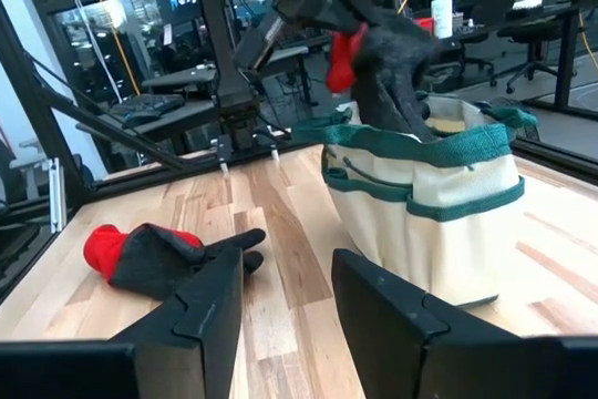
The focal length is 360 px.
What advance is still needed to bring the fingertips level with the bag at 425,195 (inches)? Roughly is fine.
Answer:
5
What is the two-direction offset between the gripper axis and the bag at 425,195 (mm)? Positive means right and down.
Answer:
(100, 23)
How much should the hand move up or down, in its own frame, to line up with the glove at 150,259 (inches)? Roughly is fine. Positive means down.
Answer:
6
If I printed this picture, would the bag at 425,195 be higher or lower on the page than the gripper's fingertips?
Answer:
higher
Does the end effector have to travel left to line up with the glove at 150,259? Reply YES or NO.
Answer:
YES
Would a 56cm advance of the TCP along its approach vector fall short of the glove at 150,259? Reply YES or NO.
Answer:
NO
